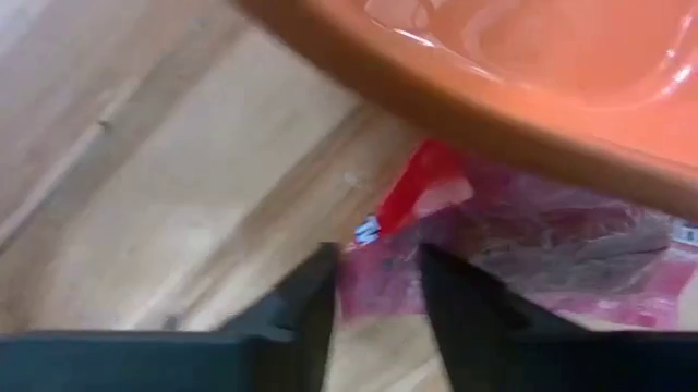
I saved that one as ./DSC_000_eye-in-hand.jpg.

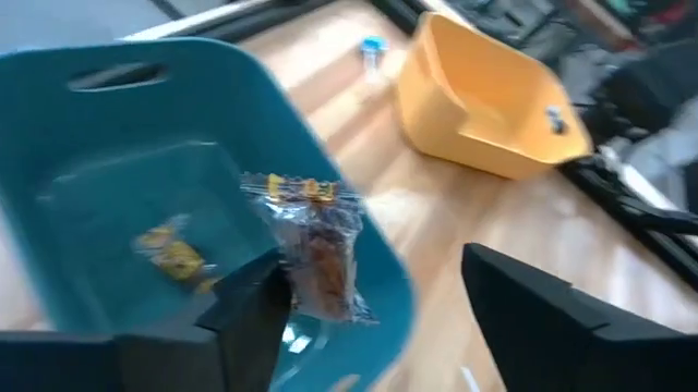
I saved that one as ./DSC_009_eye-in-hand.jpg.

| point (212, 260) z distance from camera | 22.1cm. |
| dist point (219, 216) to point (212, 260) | 3.2cm. |
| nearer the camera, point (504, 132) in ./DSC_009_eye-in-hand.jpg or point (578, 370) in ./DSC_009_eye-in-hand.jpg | Point (578, 370) in ./DSC_009_eye-in-hand.jpg. |
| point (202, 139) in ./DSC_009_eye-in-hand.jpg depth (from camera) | 25.6cm. |
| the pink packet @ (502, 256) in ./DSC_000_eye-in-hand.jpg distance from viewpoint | 11.1cm. |
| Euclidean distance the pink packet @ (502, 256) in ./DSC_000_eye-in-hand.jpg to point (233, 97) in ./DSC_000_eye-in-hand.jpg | 9.2cm. |
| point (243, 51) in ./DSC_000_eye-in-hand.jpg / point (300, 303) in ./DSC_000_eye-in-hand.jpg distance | 6.3cm. |
